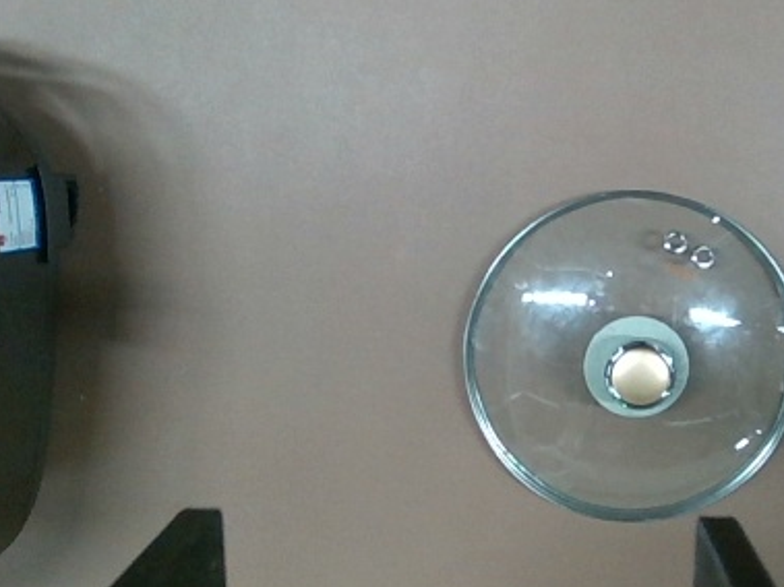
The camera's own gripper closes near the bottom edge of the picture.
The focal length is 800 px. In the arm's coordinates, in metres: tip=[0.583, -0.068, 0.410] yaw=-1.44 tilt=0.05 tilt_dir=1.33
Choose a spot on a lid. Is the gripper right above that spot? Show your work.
Lid: pixel (636, 331)
Spot straight below the gripper: (526, 304)
Offset right in the picture ≈ 0.075 m
Offset up in the picture ≈ -0.016 m
Picture right, in the arm's axes = (cos(yaw), sin(yaw)) = (cos(-1.44), sin(-1.44)) = (0.130, -0.991)
Picture up, in the arm's axes = (-sin(yaw), cos(yaw)) = (0.991, 0.130)
Move = offset right · picture right + offset up · picture up = 0.075 · (0.130, -0.991) + (-0.016) · (0.991, 0.130) = (-0.006, -0.076) m
Goal = tip + move = (0.583, -0.068) + (-0.006, -0.076) = (0.577, -0.144) m
Length of the move = √((-0.006)² + (-0.076)²) = 0.076 m
Lined up (within 0.02 m)? 0.076 ≥ 0.02, so no
